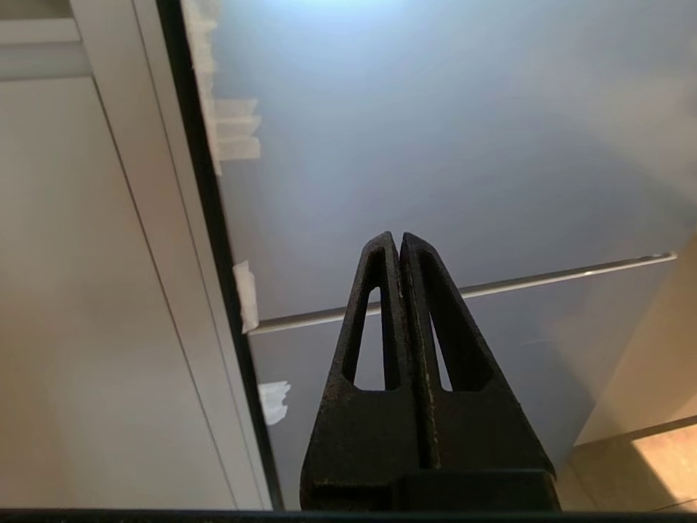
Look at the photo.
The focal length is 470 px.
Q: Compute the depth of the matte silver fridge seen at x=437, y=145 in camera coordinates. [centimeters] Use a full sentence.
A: From the viewpoint of this photo, the matte silver fridge seen at x=437, y=145 is 44.4 cm away.
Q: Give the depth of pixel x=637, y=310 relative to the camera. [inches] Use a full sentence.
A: From the lens, pixel x=637, y=310 is about 27.5 in away.
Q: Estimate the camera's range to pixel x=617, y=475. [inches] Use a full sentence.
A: Relative to the camera, pixel x=617, y=475 sits at a depth of 46.7 in.
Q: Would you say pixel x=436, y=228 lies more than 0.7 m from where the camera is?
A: no
